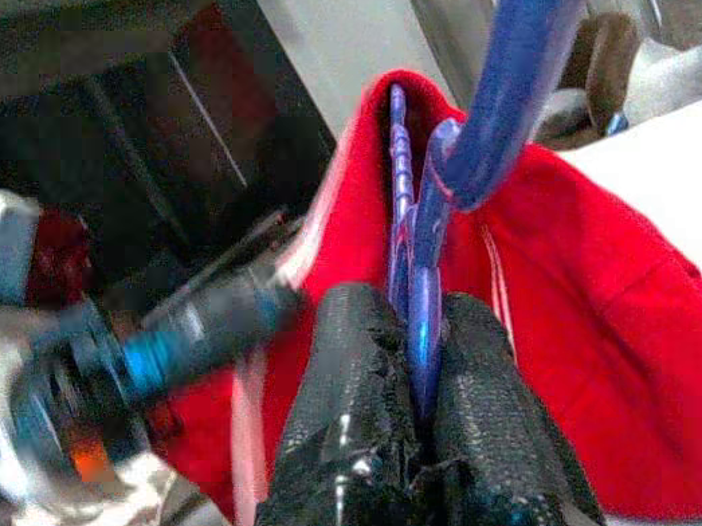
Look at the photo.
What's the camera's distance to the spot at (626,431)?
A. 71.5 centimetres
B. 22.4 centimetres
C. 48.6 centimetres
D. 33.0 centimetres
B. 22.4 centimetres

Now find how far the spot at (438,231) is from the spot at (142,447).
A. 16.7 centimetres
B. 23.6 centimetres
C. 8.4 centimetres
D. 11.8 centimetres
A. 16.7 centimetres

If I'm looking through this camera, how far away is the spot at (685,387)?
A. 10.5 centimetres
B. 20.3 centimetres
B. 20.3 centimetres

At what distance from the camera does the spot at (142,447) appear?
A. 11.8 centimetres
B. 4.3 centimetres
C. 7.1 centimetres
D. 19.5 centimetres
D. 19.5 centimetres

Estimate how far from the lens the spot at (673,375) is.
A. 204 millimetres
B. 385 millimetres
A. 204 millimetres

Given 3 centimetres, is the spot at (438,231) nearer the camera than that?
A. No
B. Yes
A. No

